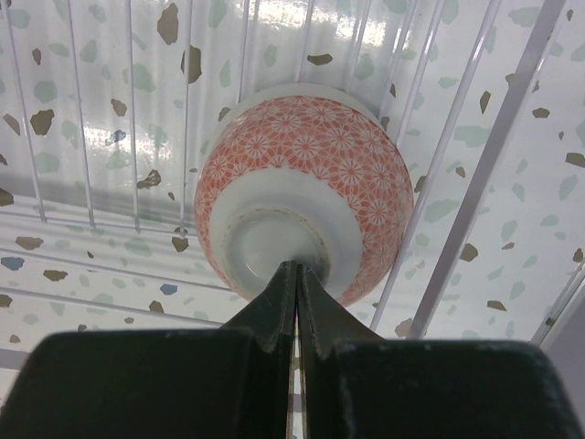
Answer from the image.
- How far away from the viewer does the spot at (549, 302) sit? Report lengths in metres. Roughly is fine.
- Looks like 0.28 metres.
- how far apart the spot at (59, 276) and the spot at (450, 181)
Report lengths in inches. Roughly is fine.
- approx 12 inches
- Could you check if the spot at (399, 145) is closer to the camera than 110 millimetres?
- nope
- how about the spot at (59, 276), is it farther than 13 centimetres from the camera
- yep
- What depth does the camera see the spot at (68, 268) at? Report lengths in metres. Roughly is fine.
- 0.28 metres or so.
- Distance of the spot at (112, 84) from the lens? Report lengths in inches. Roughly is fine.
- 9 inches or so.
